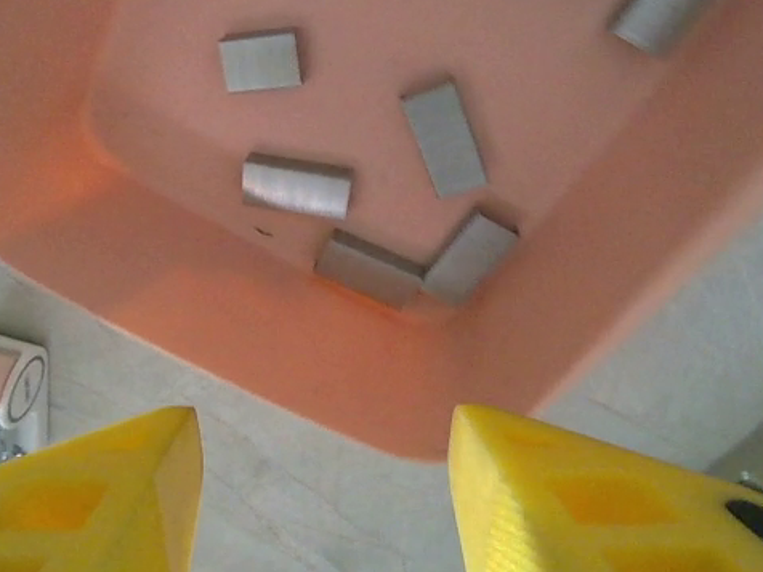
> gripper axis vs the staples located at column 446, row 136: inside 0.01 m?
no
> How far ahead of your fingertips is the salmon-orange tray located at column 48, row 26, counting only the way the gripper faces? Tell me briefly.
0.062 m in the pointing direction.
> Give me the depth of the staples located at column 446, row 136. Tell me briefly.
Somewhere near 0.145 m.
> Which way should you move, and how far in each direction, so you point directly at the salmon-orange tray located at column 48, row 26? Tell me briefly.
It needs 0.055 m left and 0.048 m up.
